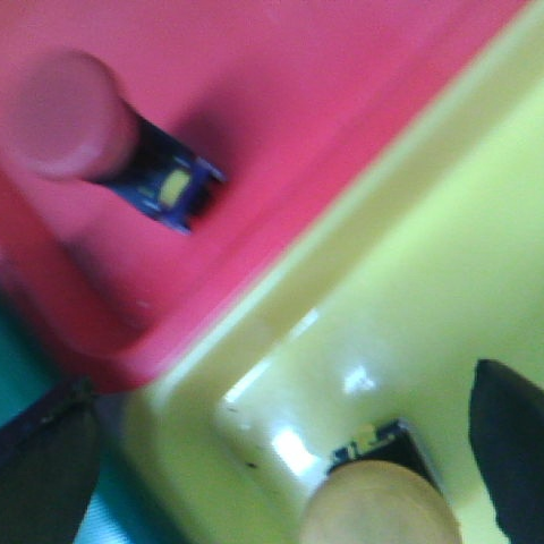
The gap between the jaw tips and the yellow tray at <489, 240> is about 11.9 cm.
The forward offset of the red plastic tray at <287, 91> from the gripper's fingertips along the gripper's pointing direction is 14.1 cm.
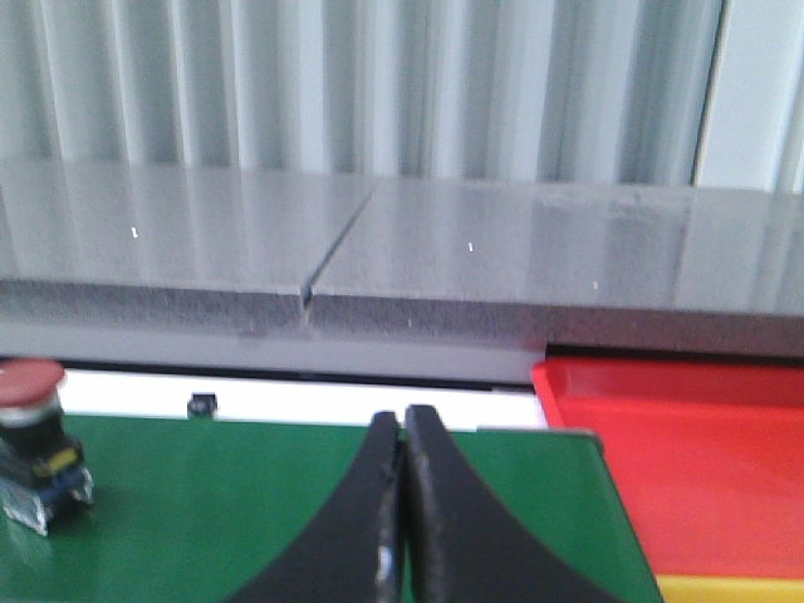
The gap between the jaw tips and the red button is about 25.2 cm.
